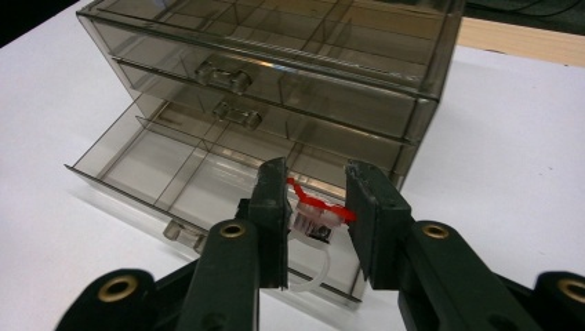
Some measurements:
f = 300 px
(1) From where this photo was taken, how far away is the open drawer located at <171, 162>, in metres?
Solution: The depth is 0.249 m.
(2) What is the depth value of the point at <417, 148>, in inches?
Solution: The camera is 6.2 in from the point at <417, 148>.
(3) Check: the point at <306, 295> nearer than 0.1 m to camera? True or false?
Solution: false
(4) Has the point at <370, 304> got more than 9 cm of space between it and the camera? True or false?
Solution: true
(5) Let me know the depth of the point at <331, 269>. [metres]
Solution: The camera is 0.192 m from the point at <331, 269>.
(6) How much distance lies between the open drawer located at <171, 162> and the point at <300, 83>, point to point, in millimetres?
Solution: I get 144 mm.
